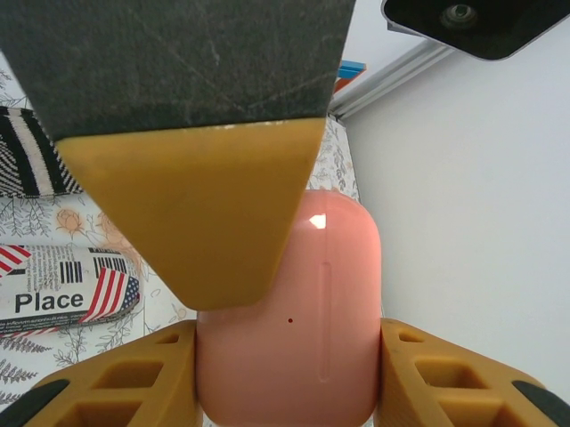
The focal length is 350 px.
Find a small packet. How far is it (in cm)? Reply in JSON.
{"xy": [54, 286], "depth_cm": 25.2}
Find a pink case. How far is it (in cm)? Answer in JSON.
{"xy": [289, 359], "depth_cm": 7.6}
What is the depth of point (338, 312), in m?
0.077
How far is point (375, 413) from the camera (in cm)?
7.1
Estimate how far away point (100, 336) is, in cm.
29.1
